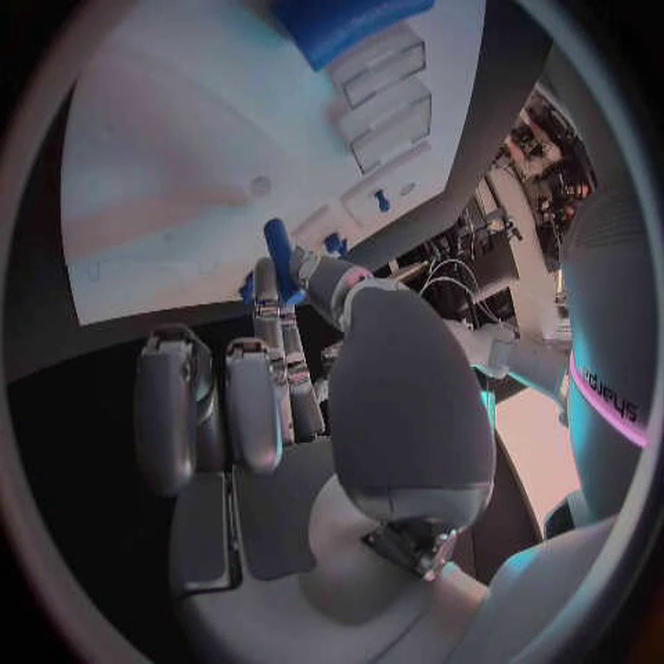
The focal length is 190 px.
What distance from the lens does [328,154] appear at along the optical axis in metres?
0.12

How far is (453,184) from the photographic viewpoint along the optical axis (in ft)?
0.83

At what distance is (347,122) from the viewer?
0.327 ft

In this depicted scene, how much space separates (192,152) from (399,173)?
0.20 m

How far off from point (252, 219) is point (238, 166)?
5.7 cm

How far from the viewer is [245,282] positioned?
262 mm

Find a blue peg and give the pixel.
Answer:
[282,257]

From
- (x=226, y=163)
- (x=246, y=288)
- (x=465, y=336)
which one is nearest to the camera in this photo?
(x=226, y=163)

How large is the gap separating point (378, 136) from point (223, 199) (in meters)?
0.12

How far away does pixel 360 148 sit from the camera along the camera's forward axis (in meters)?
0.11

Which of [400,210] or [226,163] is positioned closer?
[226,163]

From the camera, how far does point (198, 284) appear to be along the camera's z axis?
0.628 ft

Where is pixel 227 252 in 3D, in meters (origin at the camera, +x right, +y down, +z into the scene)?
(-0.107, -0.068, 0.176)

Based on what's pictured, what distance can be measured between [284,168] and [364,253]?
33.4 cm

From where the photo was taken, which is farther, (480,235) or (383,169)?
(480,235)

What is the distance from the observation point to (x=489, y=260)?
110.8 cm

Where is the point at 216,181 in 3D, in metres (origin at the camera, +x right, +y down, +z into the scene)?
(-0.076, -0.082, 0.099)

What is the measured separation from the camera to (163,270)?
0.439ft
